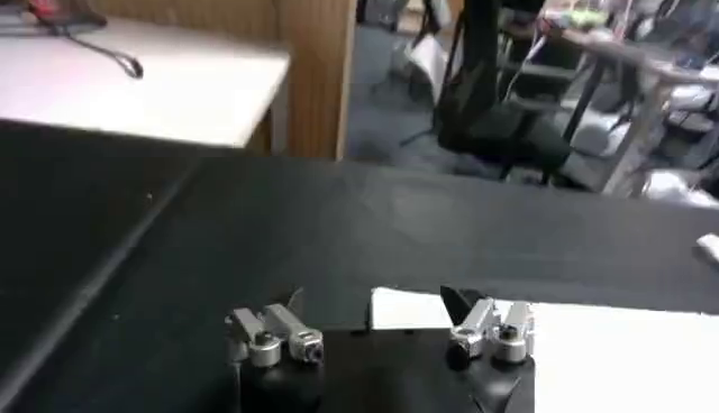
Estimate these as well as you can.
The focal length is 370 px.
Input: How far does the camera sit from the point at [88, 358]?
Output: 217 millimetres
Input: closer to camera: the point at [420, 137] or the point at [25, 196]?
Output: The point at [25, 196]
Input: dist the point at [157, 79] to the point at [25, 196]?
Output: 379 millimetres
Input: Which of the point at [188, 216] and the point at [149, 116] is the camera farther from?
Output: The point at [149, 116]
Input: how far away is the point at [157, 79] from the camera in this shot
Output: 636 millimetres
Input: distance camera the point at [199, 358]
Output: 227 millimetres
